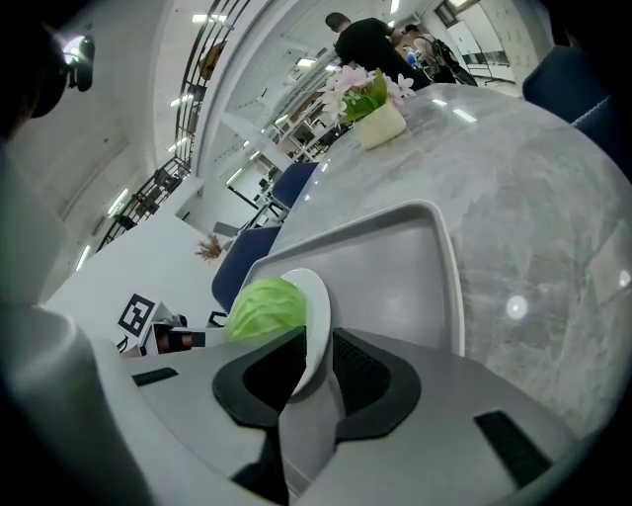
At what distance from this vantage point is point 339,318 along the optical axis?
0.488ft

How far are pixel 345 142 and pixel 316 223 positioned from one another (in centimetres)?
50.9

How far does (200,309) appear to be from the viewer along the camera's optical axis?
2.064 meters

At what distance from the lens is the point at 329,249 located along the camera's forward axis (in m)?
0.206

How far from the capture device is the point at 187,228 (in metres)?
2.172

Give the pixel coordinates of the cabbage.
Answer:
(265,309)

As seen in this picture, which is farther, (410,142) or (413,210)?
(410,142)

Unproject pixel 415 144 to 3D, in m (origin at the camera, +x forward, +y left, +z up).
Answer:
(0.209, -0.183, 0.207)

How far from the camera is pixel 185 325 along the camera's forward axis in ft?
0.587

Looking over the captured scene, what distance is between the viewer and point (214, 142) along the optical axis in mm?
2595

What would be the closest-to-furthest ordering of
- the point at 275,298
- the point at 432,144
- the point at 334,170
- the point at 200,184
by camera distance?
1. the point at 275,298
2. the point at 432,144
3. the point at 334,170
4. the point at 200,184

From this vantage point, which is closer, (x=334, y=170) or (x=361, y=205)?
(x=361, y=205)

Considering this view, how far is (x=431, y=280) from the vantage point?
0.331ft

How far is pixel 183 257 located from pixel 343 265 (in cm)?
297.0

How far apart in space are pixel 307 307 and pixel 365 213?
0.509ft

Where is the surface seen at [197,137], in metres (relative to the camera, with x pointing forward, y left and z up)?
(2.256, 2.663, 2.642)

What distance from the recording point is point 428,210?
0.343ft

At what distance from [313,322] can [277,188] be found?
66.9 cm
